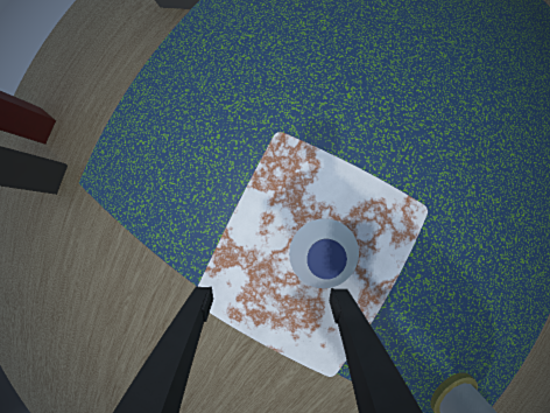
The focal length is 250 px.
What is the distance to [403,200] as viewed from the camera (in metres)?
0.32

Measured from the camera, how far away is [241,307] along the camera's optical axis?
1.103ft

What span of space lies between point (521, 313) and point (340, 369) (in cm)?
35.5

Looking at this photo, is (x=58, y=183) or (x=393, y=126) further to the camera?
(x=58, y=183)

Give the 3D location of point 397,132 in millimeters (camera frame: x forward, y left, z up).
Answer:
(329, -182, 112)

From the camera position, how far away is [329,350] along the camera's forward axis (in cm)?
31.0

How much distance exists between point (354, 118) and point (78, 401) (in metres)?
2.88

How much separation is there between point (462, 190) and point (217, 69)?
1.464 feet

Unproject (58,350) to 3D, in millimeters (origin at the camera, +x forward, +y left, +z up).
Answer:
(1332, 1923, -1233)

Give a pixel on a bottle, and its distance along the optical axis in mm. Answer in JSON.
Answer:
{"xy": [324, 253], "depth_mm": 178}

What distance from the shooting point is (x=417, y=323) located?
29.5cm

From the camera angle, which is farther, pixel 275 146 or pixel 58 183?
pixel 58 183

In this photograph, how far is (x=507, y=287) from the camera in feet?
0.89

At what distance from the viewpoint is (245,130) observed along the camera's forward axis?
36.5 centimetres

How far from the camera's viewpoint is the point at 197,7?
419 mm

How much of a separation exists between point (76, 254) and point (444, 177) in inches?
78.61

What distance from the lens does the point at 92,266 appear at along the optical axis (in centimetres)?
131.3

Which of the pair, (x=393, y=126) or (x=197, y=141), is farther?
(x=197, y=141)
